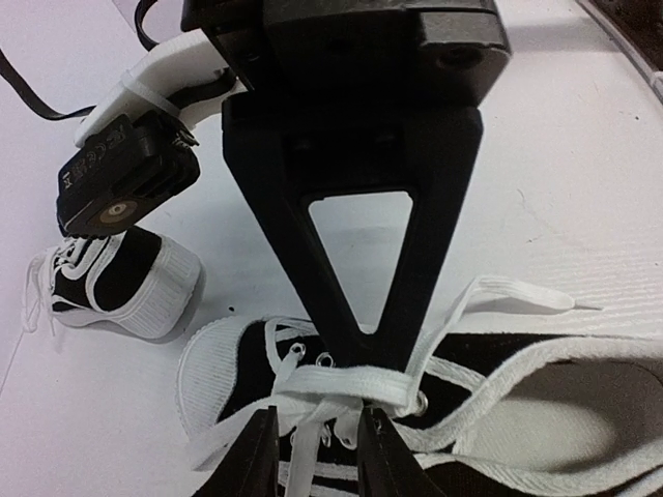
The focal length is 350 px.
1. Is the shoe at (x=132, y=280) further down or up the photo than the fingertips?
up
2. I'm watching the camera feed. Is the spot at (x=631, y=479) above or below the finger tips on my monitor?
below
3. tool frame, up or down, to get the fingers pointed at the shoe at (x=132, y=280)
down
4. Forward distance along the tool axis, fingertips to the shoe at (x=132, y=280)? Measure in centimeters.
11.3 centimeters
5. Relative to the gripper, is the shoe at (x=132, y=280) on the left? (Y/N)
Y
